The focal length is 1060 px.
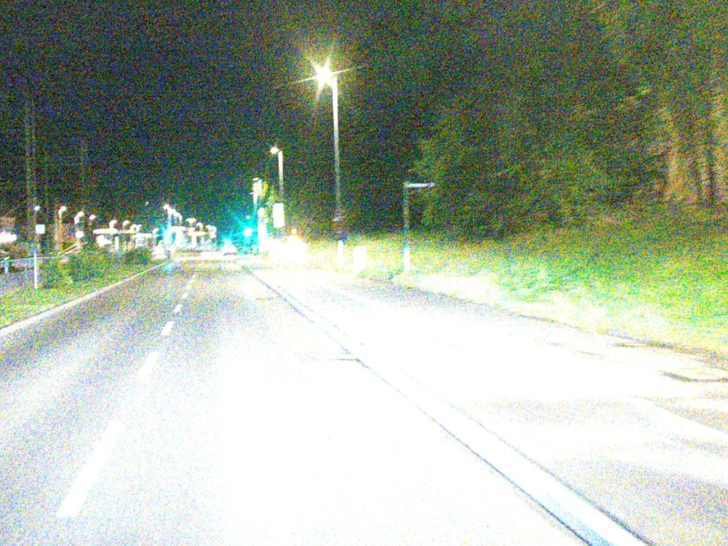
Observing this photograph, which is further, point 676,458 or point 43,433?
point 43,433

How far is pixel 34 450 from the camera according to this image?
8411 millimetres

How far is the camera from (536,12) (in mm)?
35314

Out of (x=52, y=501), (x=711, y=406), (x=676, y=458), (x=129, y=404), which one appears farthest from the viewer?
(x=129, y=404)

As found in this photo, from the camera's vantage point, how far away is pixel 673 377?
10745mm

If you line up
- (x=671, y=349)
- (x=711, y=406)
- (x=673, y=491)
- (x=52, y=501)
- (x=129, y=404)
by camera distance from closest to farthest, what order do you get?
(x=673, y=491) < (x=52, y=501) < (x=711, y=406) < (x=129, y=404) < (x=671, y=349)

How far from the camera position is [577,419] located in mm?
8688

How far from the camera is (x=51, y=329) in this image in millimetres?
20924

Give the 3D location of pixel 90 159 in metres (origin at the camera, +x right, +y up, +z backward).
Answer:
(-13.13, 5.20, -50.27)

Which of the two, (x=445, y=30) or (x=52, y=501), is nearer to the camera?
(x=52, y=501)

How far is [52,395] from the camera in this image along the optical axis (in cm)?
1153

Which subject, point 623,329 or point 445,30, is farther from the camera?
point 445,30

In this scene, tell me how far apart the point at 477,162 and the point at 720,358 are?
2980 centimetres

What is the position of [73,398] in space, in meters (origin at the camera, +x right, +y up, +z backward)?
(-3.12, -1.29, -11.33)

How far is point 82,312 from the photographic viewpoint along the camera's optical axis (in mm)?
26235

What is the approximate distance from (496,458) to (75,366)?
27.0 ft

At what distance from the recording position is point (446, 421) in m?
9.08

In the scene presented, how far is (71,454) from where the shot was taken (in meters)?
8.15

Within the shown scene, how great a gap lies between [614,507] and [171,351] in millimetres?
11056

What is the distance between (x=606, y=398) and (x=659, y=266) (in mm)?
9140

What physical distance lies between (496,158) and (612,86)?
626cm

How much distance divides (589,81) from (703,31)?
1947 centimetres

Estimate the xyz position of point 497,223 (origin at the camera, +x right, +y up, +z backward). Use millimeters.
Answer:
(5013, 1787, -40194)
